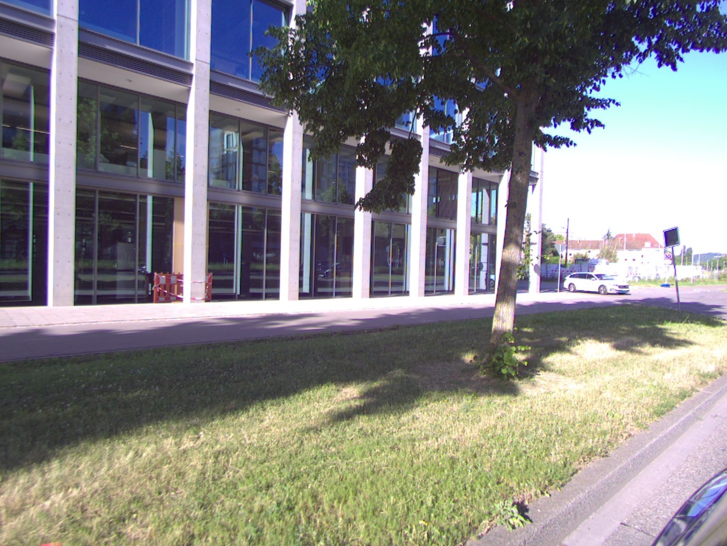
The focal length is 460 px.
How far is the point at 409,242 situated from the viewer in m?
24.5

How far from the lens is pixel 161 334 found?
8548mm

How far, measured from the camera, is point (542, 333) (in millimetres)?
9985

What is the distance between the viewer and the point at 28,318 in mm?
9312

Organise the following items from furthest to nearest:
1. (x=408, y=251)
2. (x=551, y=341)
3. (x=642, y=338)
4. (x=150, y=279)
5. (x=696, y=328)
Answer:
(x=408, y=251) → (x=150, y=279) → (x=696, y=328) → (x=642, y=338) → (x=551, y=341)

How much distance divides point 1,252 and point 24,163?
247cm

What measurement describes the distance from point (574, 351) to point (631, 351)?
2.94 feet

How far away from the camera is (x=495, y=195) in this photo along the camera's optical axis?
33.1 meters

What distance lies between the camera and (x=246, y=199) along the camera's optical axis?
57.4 feet

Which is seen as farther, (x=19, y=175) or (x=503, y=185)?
(x=503, y=185)

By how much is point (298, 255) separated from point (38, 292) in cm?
858

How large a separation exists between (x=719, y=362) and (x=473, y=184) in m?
18.7

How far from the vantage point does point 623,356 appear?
7803 millimetres

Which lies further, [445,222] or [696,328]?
[445,222]

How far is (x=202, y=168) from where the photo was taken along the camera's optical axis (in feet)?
46.7

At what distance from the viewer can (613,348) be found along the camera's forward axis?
8481 mm

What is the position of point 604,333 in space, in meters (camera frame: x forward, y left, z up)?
(10.34, -5.15, -1.23)

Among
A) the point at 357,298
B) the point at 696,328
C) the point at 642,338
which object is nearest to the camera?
the point at 642,338

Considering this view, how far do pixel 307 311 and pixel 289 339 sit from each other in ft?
13.1

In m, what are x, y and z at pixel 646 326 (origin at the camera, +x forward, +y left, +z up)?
(11.65, -6.76, -1.24)

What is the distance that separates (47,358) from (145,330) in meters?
2.52

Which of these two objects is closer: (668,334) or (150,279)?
(668,334)

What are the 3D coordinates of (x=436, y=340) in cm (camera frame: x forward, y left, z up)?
(878, -135, -120)
